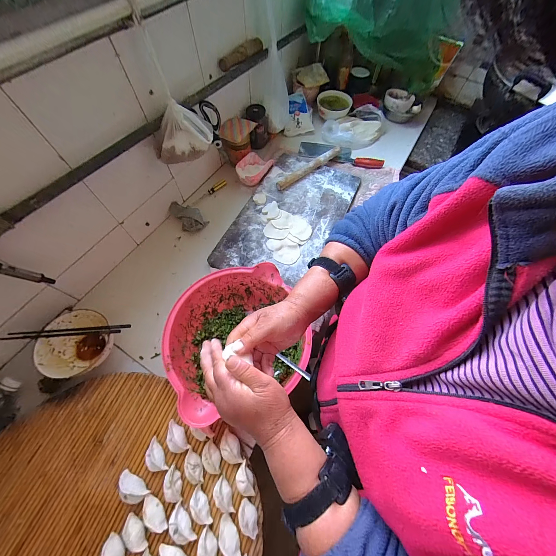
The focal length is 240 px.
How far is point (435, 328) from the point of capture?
0.686 ft

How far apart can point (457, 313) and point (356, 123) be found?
3.380 ft

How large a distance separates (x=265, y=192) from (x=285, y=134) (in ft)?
1.187

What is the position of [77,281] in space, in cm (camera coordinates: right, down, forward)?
(-48.8, 0.9, 58.6)

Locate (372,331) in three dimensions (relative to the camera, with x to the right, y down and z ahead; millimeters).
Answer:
(99, 56, 252)

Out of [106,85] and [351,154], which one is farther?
[351,154]

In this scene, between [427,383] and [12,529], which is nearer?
[427,383]

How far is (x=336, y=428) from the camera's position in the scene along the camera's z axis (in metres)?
0.323

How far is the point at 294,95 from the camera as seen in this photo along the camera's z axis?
1.016 metres

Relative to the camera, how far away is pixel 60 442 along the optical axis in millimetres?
449

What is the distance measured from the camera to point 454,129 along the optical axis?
3.456 feet

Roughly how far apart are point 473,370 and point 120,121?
739 millimetres

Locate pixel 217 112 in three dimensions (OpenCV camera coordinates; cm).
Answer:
(-15.7, -42.5, 61.9)

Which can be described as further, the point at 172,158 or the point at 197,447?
the point at 172,158

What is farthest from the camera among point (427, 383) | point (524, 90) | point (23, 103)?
point (524, 90)

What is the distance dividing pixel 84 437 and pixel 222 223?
0.585m

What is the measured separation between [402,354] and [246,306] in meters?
0.422

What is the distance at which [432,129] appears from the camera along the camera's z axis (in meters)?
1.048

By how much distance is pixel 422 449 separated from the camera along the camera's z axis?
19.3 centimetres

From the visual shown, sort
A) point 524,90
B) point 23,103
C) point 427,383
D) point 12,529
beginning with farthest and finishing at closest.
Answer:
point 524,90
point 23,103
point 12,529
point 427,383

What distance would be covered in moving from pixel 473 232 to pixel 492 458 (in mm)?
169

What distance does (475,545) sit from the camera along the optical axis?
148 mm

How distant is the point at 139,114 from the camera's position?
1.693 ft
